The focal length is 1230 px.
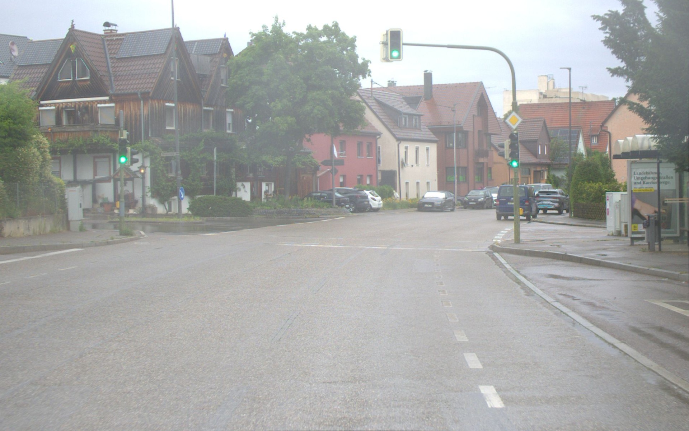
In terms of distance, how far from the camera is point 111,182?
213ft

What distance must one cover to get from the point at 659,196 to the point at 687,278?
1153cm

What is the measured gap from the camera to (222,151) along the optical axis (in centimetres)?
6871

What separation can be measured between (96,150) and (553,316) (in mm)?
48963

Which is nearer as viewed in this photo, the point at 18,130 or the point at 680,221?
the point at 680,221

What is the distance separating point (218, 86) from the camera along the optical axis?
68353mm

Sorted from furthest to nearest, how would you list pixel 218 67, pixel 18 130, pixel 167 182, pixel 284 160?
pixel 284 160 > pixel 218 67 > pixel 167 182 > pixel 18 130

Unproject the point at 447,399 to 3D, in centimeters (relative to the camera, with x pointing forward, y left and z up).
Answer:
(942, -81, -143)

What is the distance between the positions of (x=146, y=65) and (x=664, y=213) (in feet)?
127

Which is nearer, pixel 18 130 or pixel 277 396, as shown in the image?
pixel 277 396

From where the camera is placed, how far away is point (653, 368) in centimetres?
1117

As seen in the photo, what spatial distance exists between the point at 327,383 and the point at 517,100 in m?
28.3

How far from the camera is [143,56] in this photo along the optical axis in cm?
6551

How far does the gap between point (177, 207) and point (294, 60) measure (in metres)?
9.83

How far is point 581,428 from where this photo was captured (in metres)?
8.21

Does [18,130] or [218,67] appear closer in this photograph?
[18,130]

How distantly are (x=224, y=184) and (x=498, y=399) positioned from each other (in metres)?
59.9

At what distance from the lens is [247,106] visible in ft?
215

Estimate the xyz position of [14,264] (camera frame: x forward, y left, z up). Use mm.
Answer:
(23805, 6339, -1021)

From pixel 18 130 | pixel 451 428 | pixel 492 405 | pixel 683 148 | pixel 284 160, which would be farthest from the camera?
pixel 284 160

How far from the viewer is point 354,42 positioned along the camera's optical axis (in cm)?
6727

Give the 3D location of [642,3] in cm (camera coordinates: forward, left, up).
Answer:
(2459, -601, 411)

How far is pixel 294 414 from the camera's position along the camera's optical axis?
870 cm
